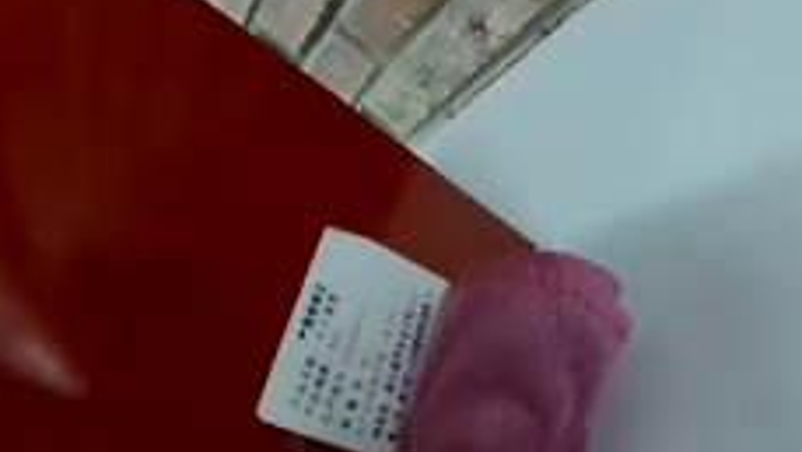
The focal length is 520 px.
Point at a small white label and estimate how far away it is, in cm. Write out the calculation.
Position in the image: (344, 348)
Edges: (319, 443), (390, 248)
Span in pixels = √((390 − 319)² + (443 − 248)²) = 208 px
Actual span ≈ 5.1 cm
Depth = focal length × actual span ÷ span in pixels = 520 × 5.1 ÷ 208 = 12.8 cm
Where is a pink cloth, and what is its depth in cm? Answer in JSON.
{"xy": [506, 355], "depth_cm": 10.6}
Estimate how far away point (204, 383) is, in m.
0.100
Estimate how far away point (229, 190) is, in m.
0.117
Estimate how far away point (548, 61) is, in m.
0.343
